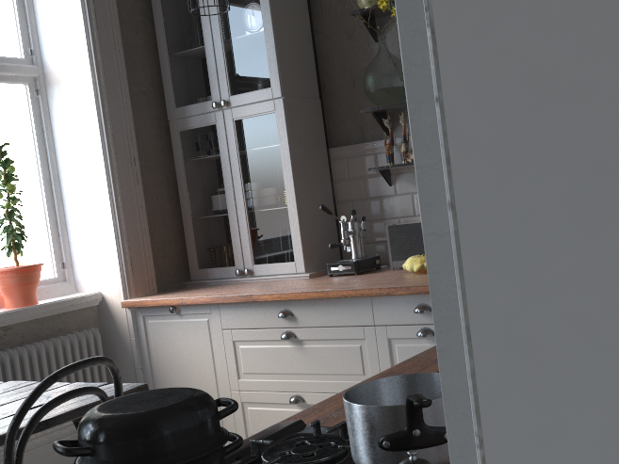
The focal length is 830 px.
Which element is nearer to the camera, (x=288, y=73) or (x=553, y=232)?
(x=553, y=232)

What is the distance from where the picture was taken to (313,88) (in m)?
4.49

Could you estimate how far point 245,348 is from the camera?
13.1ft

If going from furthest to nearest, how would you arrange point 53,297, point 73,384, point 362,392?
point 53,297 > point 73,384 > point 362,392

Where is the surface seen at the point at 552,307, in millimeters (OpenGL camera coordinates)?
(127, -39, -427)

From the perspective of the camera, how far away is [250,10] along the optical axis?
4332 millimetres

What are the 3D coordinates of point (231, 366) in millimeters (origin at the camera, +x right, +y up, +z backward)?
(-375, -650, -4048)

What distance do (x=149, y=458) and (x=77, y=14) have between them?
384 cm

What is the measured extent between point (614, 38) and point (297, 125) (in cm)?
397

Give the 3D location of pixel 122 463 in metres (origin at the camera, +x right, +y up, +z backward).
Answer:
(-0.21, -0.26, -0.97)

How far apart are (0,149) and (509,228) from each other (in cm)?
415

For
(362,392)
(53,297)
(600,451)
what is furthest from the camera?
(53,297)

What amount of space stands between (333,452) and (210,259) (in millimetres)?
3484

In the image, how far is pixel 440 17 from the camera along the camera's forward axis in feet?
1.47

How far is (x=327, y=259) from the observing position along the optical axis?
175 inches

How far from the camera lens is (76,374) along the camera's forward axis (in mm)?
4331

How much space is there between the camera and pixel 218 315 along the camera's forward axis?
13.3 feet

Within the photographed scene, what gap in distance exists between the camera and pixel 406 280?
11.8 ft

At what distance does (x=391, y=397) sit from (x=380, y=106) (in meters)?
3.06

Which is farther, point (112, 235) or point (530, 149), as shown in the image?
point (112, 235)

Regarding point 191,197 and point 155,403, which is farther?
point 191,197

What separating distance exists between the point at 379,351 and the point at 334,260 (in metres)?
1.04

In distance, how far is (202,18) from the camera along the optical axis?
4.51 m
